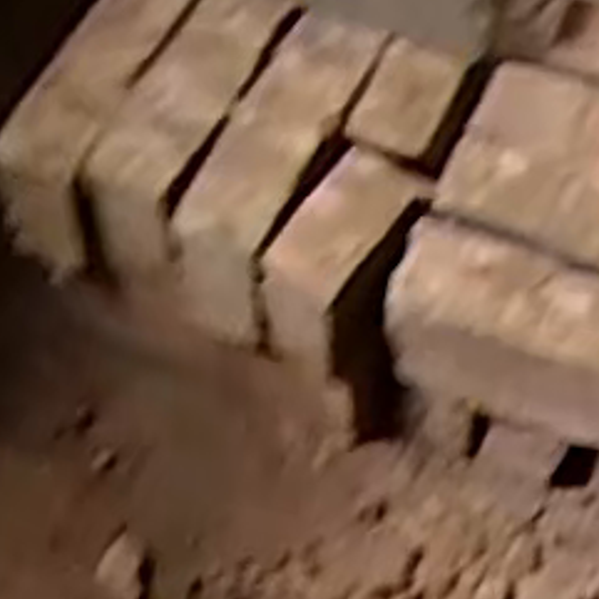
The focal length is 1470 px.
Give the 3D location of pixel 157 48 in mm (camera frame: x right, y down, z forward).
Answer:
(-90, -160, 965)

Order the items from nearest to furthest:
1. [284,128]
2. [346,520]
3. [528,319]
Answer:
[528,319]
[284,128]
[346,520]

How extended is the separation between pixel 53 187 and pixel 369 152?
0.645 ft

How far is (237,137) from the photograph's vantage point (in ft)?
3.04

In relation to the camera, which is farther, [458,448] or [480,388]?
[458,448]

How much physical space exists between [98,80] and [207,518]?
12.67 inches

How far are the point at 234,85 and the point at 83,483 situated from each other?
12.30 inches

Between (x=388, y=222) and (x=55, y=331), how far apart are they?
0.31 meters

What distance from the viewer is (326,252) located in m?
0.86

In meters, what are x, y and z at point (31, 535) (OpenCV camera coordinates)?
(-0.189, 0.167, 1.043)

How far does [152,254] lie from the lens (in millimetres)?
937

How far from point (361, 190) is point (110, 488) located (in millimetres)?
314

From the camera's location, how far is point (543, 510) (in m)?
1.02

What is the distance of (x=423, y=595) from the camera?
994mm

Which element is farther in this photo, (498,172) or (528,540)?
(528,540)

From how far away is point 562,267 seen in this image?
0.87 metres

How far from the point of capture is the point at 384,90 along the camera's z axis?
936 mm

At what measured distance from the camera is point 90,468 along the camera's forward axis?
1068 millimetres

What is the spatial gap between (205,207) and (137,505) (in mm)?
280

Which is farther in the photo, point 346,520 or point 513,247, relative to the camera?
point 346,520

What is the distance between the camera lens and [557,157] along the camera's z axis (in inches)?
35.94

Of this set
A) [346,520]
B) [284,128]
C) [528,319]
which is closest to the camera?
[528,319]

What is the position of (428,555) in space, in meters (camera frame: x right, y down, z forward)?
(0.089, 0.177, 1.004)
